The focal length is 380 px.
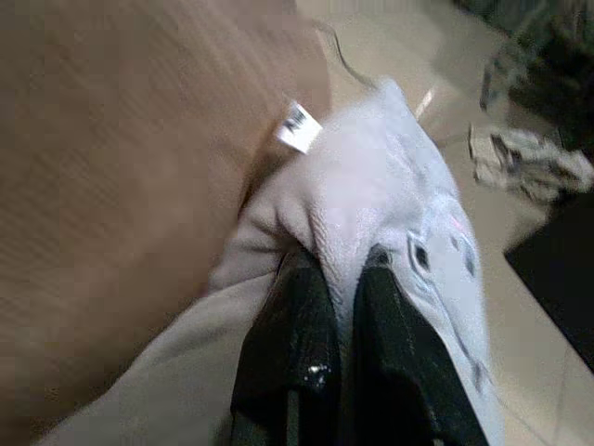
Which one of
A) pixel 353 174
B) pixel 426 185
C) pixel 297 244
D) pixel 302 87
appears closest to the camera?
pixel 297 244

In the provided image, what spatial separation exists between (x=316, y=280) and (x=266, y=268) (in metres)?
0.052

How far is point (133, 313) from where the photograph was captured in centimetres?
14.3

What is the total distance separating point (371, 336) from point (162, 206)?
0.376 feet

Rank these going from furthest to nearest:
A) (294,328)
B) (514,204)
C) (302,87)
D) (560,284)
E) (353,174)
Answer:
(514,204)
(560,284)
(302,87)
(353,174)
(294,328)

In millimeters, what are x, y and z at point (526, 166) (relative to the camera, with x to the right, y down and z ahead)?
(658, -160, 1095)

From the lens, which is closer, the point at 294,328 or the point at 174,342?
the point at 294,328

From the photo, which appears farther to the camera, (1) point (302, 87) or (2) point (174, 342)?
(1) point (302, 87)

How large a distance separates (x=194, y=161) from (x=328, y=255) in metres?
0.113

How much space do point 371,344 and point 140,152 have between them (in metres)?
0.130

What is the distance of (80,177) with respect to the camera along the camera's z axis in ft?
0.457

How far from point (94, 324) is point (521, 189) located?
3.968 ft

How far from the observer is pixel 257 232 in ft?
0.448

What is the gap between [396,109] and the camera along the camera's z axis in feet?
0.632

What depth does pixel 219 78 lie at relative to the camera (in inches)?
8.16

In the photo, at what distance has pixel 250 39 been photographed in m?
0.255

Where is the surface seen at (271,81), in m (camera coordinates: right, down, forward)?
(-0.018, -0.090, 0.242)

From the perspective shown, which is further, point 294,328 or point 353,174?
point 353,174

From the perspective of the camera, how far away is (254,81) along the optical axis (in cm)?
22.9

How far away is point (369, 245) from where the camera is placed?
8.8 cm

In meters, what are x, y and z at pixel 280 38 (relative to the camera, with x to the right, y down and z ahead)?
(-0.014, -0.142, 0.293)

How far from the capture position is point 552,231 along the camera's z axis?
84.6 cm

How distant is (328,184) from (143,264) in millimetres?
84
